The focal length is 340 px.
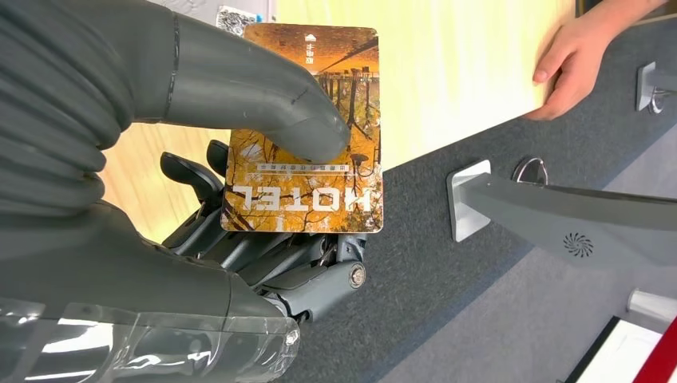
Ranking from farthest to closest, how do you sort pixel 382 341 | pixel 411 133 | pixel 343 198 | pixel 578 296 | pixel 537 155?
pixel 578 296 > pixel 537 155 > pixel 382 341 > pixel 411 133 > pixel 343 198

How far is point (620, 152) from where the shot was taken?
2.690 m

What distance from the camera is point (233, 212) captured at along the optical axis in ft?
0.403

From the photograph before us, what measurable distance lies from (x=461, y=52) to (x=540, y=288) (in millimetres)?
2357

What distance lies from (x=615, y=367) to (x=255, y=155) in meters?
3.637

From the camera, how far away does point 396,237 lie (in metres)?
1.413

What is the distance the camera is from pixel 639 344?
278.5cm

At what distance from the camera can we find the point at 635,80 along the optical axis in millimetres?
2669

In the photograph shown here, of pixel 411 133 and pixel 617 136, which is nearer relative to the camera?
pixel 411 133

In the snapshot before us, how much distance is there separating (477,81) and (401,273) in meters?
1.202

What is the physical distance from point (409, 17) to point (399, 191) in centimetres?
111.4

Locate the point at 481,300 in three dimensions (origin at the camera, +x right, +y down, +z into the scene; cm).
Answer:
(78.3, 57.1, 186.0)

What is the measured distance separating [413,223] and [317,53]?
1383mm

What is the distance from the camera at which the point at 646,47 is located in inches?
105.80

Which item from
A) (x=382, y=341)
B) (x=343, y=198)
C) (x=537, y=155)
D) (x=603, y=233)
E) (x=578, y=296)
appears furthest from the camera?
(x=578, y=296)

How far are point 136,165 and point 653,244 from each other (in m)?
1.331

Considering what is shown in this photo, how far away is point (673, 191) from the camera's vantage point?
3.617 m

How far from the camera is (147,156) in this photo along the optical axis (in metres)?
0.209

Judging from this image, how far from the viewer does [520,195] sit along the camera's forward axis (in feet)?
4.535

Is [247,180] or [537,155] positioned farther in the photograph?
[537,155]

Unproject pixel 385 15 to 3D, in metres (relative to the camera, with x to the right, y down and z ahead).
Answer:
(0.039, -0.148, 0.280)

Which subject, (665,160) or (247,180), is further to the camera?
(665,160)

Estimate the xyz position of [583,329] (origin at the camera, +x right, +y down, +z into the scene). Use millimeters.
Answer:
(1980, 1076, 2735)
